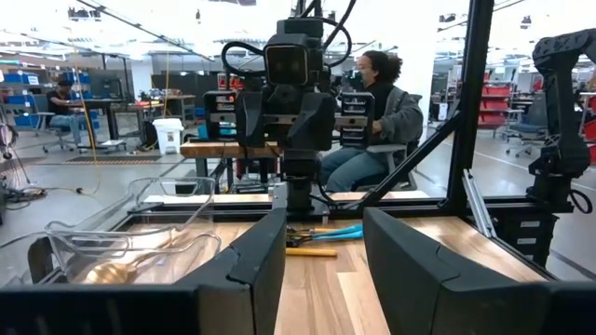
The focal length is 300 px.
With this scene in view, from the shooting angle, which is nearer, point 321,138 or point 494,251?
point 321,138

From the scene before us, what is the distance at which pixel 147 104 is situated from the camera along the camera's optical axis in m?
4.83

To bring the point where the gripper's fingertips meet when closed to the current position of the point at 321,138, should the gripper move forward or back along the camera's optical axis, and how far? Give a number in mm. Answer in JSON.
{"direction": "forward", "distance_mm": 201}

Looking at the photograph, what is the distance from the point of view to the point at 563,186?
696 millimetres

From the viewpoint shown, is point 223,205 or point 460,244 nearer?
point 460,244

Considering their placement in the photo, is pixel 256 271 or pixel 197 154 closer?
pixel 256 271

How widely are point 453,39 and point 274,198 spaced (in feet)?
17.35

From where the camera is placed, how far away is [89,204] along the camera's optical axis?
298.5 centimetres

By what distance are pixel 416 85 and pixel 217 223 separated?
491.9 centimetres

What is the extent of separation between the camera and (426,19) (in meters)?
4.60

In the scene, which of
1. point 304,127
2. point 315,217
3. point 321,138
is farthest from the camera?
point 315,217

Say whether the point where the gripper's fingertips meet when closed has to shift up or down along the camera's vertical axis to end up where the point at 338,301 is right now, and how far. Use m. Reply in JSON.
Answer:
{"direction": "down", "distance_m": 0.163}

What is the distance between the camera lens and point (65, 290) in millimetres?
35

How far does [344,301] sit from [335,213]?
279mm

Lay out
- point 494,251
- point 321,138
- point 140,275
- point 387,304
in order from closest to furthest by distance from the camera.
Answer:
point 387,304 → point 321,138 → point 140,275 → point 494,251

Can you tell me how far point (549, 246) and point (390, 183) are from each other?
425 millimetres

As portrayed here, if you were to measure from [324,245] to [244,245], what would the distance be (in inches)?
20.10

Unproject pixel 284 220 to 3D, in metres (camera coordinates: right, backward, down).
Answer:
(-0.005, -0.095, 0.016)

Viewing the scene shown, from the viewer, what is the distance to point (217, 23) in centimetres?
456.3

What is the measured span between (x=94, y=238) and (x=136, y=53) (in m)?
5.11

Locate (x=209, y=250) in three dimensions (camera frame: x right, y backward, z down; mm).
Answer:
(-163, -545, 147)

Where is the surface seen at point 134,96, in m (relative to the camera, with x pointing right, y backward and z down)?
(-2.712, -4.915, -1.208)

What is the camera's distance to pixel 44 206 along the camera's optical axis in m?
2.96

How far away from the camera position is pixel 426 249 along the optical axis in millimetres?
72

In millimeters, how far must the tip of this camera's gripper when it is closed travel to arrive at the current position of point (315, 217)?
560

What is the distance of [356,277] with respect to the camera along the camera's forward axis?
0.47 meters

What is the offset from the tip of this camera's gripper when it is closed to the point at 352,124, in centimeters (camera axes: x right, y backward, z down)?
(4.6, -21.1, -6.8)
